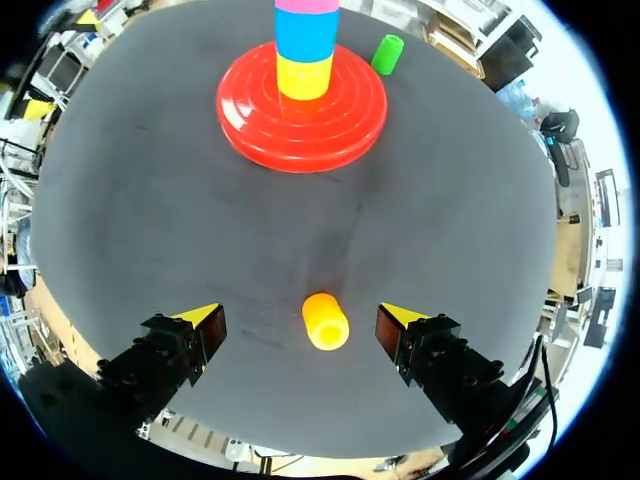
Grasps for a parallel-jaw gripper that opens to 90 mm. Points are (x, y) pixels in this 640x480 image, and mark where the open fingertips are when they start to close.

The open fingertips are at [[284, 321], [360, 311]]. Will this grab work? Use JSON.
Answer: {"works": true}

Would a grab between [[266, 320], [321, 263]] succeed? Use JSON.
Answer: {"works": false, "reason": "misses"}

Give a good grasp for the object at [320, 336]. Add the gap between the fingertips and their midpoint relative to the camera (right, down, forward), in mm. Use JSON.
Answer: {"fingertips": [[293, 326], [352, 307]], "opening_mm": 49, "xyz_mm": [12, 65, 156]}

